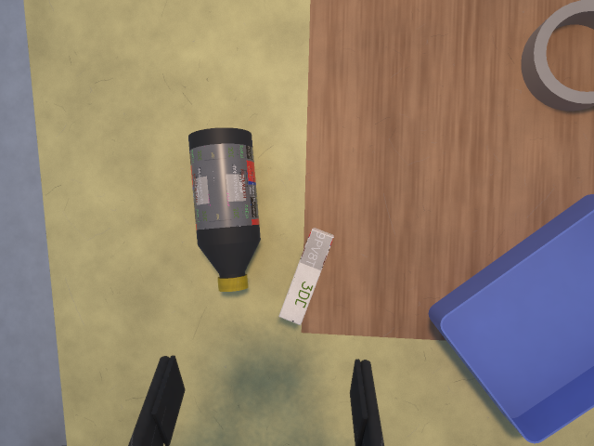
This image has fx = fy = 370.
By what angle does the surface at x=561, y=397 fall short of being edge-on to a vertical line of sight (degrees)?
approx. 0 degrees
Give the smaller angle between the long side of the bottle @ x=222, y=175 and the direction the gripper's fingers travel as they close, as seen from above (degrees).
approx. 84 degrees
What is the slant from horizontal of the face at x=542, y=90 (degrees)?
approx. 89 degrees
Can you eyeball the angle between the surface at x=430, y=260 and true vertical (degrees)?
approx. 90 degrees
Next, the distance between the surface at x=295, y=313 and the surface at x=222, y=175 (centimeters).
approx. 14.5 centimetres
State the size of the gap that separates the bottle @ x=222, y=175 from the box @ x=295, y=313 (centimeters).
approx. 4.0 centimetres
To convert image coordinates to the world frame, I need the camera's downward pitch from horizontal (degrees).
approx. 85 degrees
